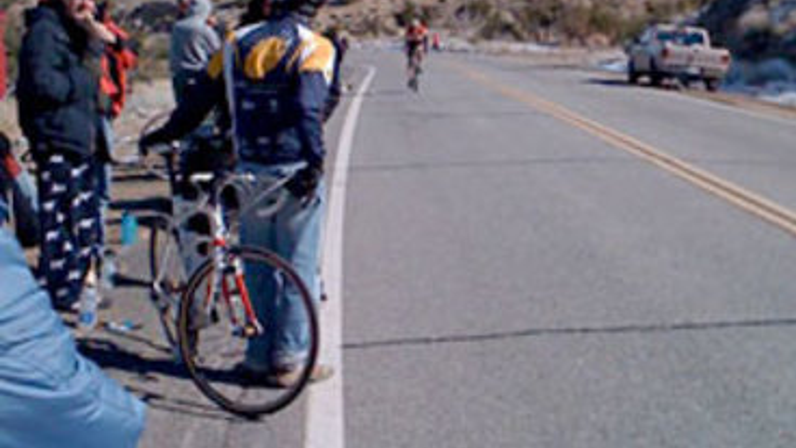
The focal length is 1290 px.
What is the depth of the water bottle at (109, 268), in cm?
878.5
